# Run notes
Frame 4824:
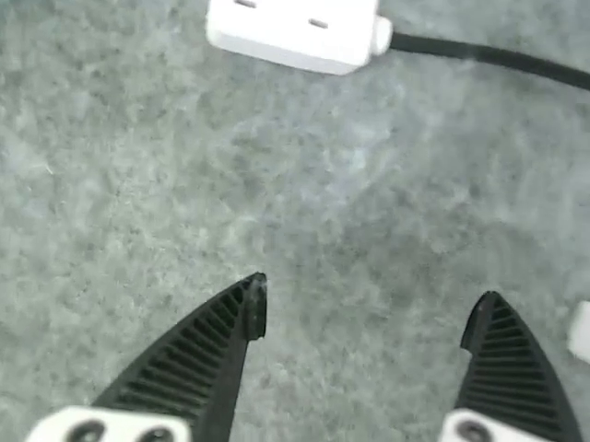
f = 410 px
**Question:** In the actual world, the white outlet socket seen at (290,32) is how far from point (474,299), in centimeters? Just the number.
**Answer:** 11.6

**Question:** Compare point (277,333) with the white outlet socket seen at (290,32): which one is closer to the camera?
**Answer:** white outlet socket seen at (290,32)

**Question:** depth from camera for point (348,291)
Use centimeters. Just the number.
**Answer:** 15.4

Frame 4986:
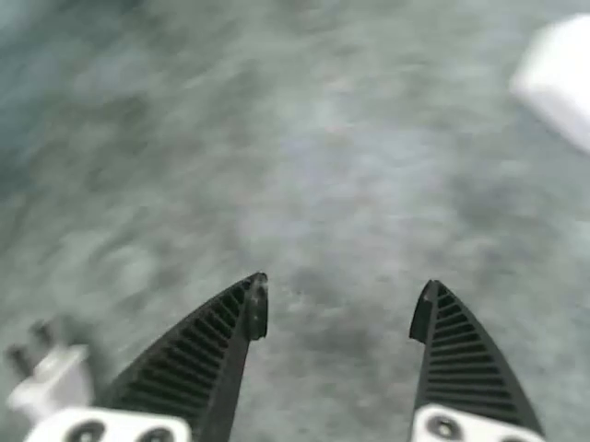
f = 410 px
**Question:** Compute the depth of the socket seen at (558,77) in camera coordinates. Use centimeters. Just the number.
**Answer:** 14.0

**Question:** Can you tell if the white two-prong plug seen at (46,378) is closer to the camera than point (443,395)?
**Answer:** No.

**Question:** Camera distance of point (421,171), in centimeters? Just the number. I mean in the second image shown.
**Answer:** 16.0

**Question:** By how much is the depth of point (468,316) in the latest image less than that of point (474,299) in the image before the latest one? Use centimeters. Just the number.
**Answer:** 5.0

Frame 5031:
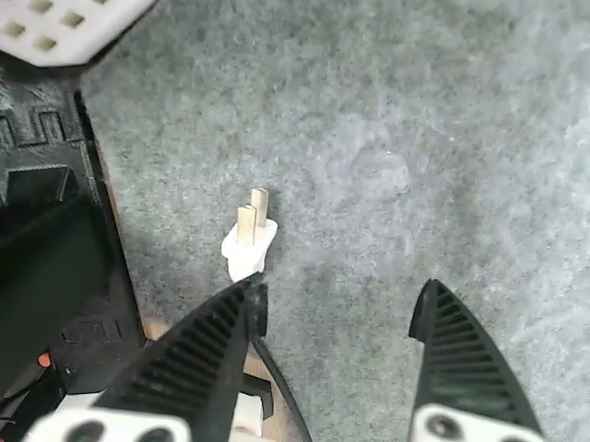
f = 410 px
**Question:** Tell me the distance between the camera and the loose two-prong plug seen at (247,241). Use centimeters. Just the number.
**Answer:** 15.2

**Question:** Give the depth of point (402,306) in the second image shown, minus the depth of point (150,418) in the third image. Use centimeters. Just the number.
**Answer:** 9.0

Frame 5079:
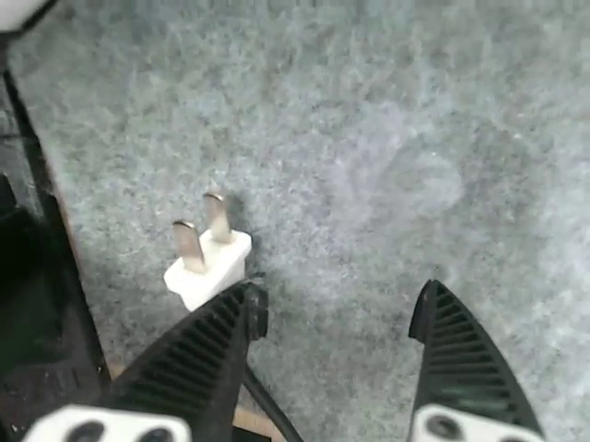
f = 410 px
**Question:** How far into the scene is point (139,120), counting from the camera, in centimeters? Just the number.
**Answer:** 10.9

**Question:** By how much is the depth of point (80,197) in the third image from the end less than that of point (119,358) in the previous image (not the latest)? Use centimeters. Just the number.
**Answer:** 3.1

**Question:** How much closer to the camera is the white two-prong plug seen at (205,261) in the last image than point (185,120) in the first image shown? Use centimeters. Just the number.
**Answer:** 3.2

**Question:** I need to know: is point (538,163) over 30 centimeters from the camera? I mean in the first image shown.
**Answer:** No.

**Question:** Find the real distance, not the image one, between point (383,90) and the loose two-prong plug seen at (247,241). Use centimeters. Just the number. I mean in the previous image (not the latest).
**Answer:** 7.2

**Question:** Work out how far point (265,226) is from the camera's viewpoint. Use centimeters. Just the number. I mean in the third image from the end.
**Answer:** 15.5

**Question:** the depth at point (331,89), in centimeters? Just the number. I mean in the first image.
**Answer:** 14.7

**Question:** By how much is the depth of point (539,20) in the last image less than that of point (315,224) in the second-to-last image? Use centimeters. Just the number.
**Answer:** 5.8

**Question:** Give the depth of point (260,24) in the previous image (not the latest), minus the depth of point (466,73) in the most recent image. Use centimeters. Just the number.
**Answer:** 3.0

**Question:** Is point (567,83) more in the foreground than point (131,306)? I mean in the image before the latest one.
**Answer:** Yes.

